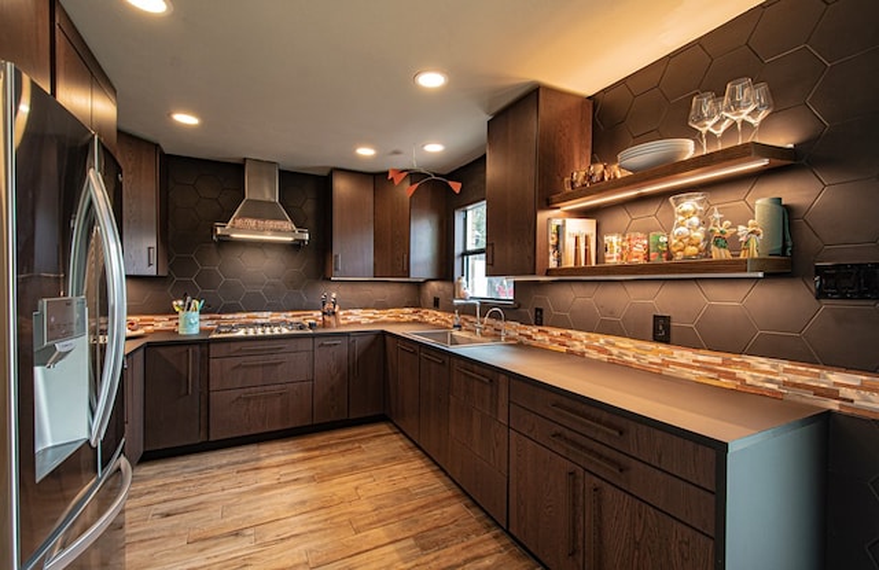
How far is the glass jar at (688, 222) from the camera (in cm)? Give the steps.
Edges: (688, 193), (686, 259)
Real size ≈ 27.0 cm
Size in the image = √((688 − 686)² + (259 − 193)²) = 66 px
Focal length ≈ 390 px
Distance = focal length × real size / size in the image = 390 × 27.0 / 66 = 159.5 cm
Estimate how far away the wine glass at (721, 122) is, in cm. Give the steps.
Edges: (723, 96), (718, 148)
Real size ≈ 20.6 cm
Size in the image = √((723 − 718)² + (148 − 96)²) = 52 px
Distance = focal length × real size / size in the image = 390 × 20.6 / 52 = 154.5 cm
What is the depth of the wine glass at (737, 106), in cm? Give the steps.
Edges: (739, 78), (739, 143)
Real size ≈ 24.1 cm
Size in the image = 143 − 78 = 65 px
Distance = focal length × real size / size in the image = 390 × 24.1 / 65 = 144.6 cm
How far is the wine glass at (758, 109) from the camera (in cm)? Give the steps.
Edges: (766, 83), (752, 141)
Real size ≈ 21.8 cm
Size in the image = √((766 − 752)² + (141 − 83)²) = 60 px
Distance = focal length × real size / size in the image = 390 × 21.8 / 60 = 141.7 cm
